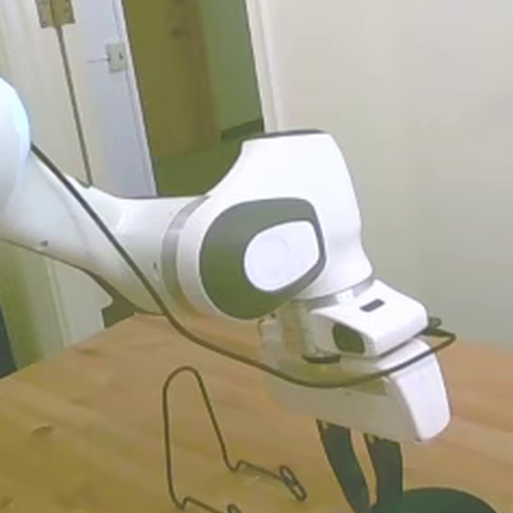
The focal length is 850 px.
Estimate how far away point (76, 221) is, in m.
0.637
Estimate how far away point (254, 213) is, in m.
0.603
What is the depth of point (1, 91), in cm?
48.7
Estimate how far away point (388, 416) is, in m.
0.669
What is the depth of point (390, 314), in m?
0.656
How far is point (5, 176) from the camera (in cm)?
49.1
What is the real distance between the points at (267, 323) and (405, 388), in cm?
19.0
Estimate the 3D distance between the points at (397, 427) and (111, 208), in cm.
28.0
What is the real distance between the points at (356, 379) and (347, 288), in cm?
7.8
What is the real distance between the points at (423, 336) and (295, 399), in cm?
15.6
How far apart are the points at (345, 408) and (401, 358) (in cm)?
9.3
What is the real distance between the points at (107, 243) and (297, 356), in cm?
19.7
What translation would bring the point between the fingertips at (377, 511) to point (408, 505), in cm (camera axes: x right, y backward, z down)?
2.4, 2.7, -1.5
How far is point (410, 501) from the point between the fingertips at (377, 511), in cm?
4.1
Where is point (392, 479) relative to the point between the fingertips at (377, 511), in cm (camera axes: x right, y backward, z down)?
1.0, 4.6, -4.4
